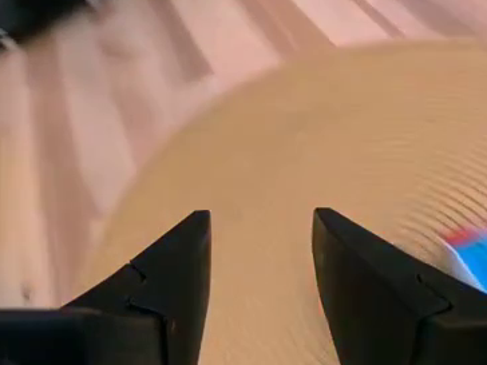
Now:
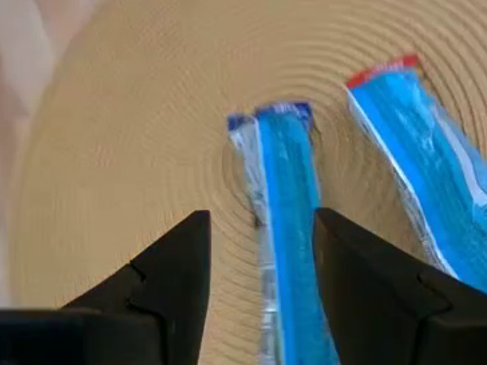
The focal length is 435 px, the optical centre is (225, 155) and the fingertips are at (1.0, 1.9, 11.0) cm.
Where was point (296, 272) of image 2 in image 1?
out of view
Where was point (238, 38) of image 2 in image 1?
[331, 177]
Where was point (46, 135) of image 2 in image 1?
[121, 239]
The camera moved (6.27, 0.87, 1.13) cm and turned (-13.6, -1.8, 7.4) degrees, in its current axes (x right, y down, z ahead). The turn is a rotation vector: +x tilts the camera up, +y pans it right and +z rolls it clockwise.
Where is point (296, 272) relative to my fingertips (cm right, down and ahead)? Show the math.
In image 1: out of view, so can't triangulate
Depth ≈ 17.3 cm
Right of the camera = (x − centre x) × depth / focal length = (296 − 225) × 17.3 / 435 = 2.8 cm
Down from the camera = (y − centre y) × depth / focal length = (272 − 155) × 17.3 / 435 = 4.7 cm
From the fingertips = (right, down, depth) − fingertips = (2.8, 4.7, 17.3) − (1.0, 1.9, 11.0) = (1.8, 2.8, 6.3) cm
If I closed now, would that point be between the fingertips? no
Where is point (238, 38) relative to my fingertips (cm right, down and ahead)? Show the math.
In image 1: (331, 177)
Lens distortion: small
Without the rotation = (331, 177) rotated by (13.6, 1.8, -7.4) degrees = (343, 57)
Shift in x = 343 − 238 = 105 px
Pixels from centre = 343 − 225 = 118 px
Depth = (focal length × move right − pixels from centre × move ahead) / shift = (435 × 6.27 − 118 × 1.13) / 105 = (2727.45 − 133.34) / 105 = 2594.11 / 105 = 24.7 cm
Right of the camera = (x − centre x) × depth / focal length = (238 − 225) × 24.7 / 435 = 0.7 cm
Down from the camera = (y − centre y) × depth / focal length = (38 − 155) × 24.7 / 435 = -6.6 cm
From the fingertips = (right, down, depth) − fingertips = (0.7, -6.6, 24.7) − (1.0, 1.9, 11.0) = (-0.3, -8.5, 13.7) cm
If I closed now, would that point be between the fingertips? no
